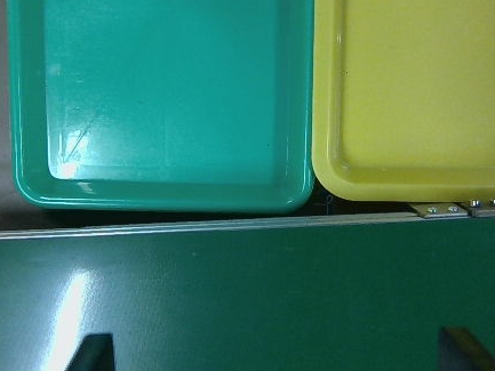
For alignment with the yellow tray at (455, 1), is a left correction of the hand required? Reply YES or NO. NO.
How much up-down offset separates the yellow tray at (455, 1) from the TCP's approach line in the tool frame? 14.8 cm up.
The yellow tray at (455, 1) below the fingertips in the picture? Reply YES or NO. NO.
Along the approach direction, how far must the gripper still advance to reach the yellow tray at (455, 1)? 29.3 cm.
